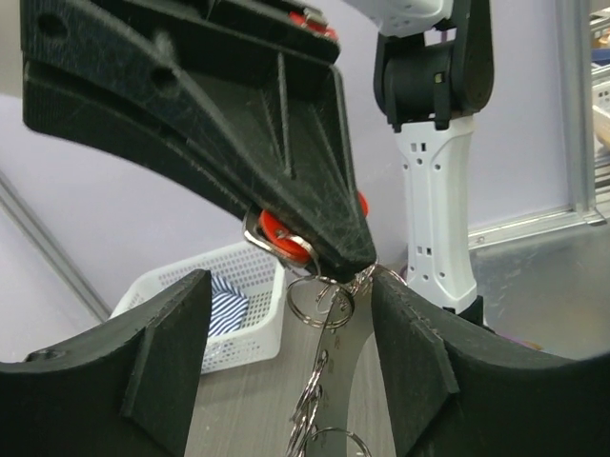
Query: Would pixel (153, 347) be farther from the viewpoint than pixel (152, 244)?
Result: no
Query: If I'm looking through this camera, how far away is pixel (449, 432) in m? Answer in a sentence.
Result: The camera sees pixel (449, 432) at a depth of 0.076 metres.
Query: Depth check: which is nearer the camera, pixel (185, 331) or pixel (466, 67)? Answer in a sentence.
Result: In the comparison between pixel (185, 331) and pixel (466, 67), the closer to the camera is pixel (185, 331).
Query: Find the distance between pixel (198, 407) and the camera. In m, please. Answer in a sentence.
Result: In this image, the depth of pixel (198, 407) is roughly 0.643 metres.
